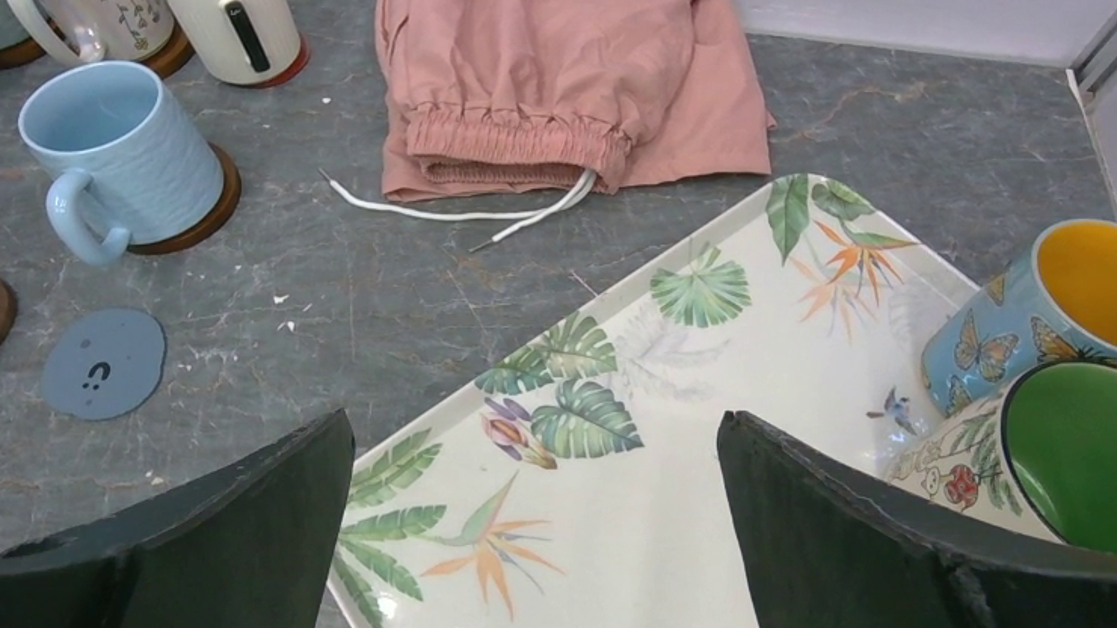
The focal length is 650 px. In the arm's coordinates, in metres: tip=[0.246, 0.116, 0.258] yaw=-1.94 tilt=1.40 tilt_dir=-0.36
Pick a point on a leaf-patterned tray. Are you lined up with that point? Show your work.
Leaf-patterned tray: pixel (541, 589)
Where the gripper would land if it went straight down: (548, 594)
Gap right in the picture ≈ -0.004 m
Gap up in the picture ≈ 0.003 m
Picture right, in the arm's axes = (cos(yaw), sin(yaw)) = (cos(-1.94), sin(-1.94)) = (-0.361, -0.933)
Picture up, in the arm's axes = (-sin(yaw), cos(yaw)) = (0.933, -0.361)
Move = gap right × picture right + gap up × picture up = -0.004 × (-0.361, -0.933) + 0.003 × (0.933, -0.361) = (0.004, 0.003) m
Goal = tip + move = (0.246, 0.116) + (0.004, 0.003) = (0.250, 0.119) m
Length of the move = √(0.004² + 0.003²) = 0.005 m
Lined up (within 0.02 m)? 0.005 < 0.02, so yes
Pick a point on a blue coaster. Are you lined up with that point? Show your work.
Blue coaster: pixel (101, 378)
Where the gripper would land if it went straight down: (548, 594)
Gap right in the picture ≈ -0.300 m
Gap up in the picture ≈ 0.138 m
Picture right, in the arm's axes = (cos(yaw), sin(yaw)) = (cos(-1.94), sin(-1.94)) = (-0.361, -0.933)
Picture up, in the arm's axes = (-sin(yaw), cos(yaw)) = (0.933, -0.361)
Move = gap right × picture right + gap up × picture up = -0.300 × (-0.361, -0.933) + 0.138 × (0.933, -0.361) = (0.237, 0.230) m
Goal = tip + move = (0.246, 0.116) + (0.237, 0.230) = (0.483, 0.346) m
Length of the move = √(0.237² + 0.230²) = 0.330 m
Lined up (within 0.02 m)? 0.330 ≥ 0.02, so no
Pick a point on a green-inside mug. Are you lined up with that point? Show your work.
Green-inside mug: pixel (1052, 461)
Where the gripper would land if it went straight down: (548, 594)
Gap right in the picture ≈ 0.283 m
Gap up in the picture ≈ 0.064 m
Picture right, in the arm's axes = (cos(yaw), sin(yaw)) = (cos(-1.94), sin(-1.94)) = (-0.361, -0.933)
Picture up, in the arm's axes = (-sin(yaw), cos(yaw)) = (0.933, -0.361)
Move = gap right × picture right + gap up × picture up = 0.283 × (-0.361, -0.933) + 0.064 × (0.933, -0.361) = (-0.042, -0.287) m
Goal = tip + move = (0.246, 0.116) + (-0.042, -0.287) = (0.204, -0.171) m
Length of the move = √((-0.042)² + (-0.287)²) = 0.290 m
Lined up (within 0.02 m)? 0.290 ≥ 0.02, so no
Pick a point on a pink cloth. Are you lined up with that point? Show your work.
Pink cloth: pixel (554, 80)
Where the gripper would land if it went straight down: (548, 594)
Gap right in the picture ≈ 0.007 m
Gap up in the picture ≈ 0.348 m
Picture right, in the arm's axes = (cos(yaw), sin(yaw)) = (cos(-1.94), sin(-1.94)) = (-0.361, -0.933)
Picture up, in the arm's axes = (-sin(yaw), cos(yaw)) = (0.933, -0.361)
Move = gap right × picture right + gap up × picture up = 0.007 × (-0.361, -0.933) + 0.348 × (0.933, -0.361) = (0.322, -0.132) m
Goal = tip + move = (0.246, 0.116) + (0.322, -0.132) = (0.568, -0.016) m
Length of the move = √(0.322² + (-0.132)²) = 0.348 m
Lined up (within 0.02 m)? 0.348 ≥ 0.02, so no
